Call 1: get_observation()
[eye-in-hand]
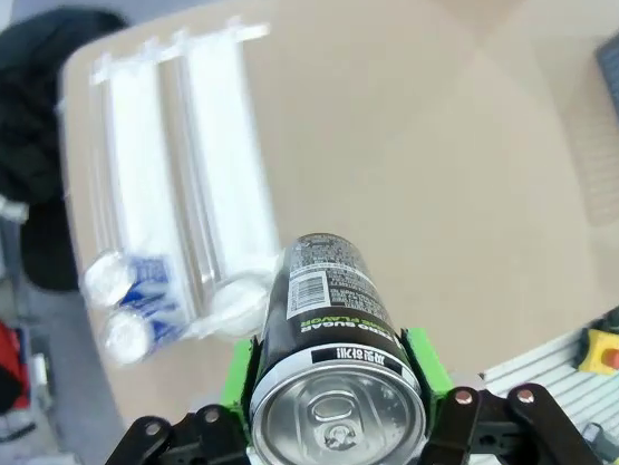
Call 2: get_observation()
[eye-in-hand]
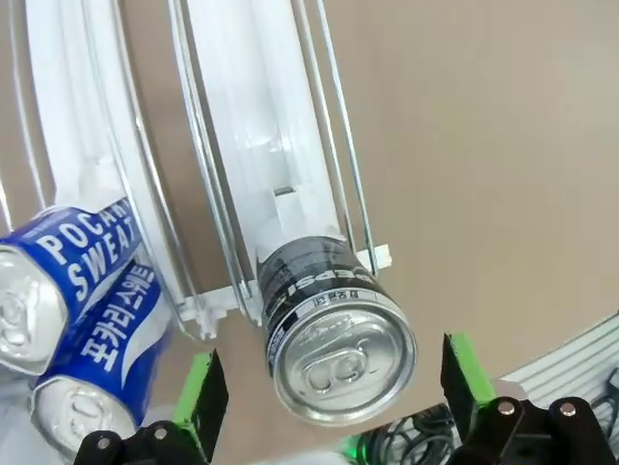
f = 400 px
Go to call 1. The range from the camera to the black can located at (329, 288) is 5.7 inches.
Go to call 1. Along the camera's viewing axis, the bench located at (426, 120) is 19.8 inches out.
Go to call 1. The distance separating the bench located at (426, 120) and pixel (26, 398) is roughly 61.1 inches.
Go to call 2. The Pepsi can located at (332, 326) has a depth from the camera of 5.3 inches.
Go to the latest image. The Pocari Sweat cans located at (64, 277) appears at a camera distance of 5.1 inches.
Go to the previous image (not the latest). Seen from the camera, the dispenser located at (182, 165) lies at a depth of 19.2 inches.
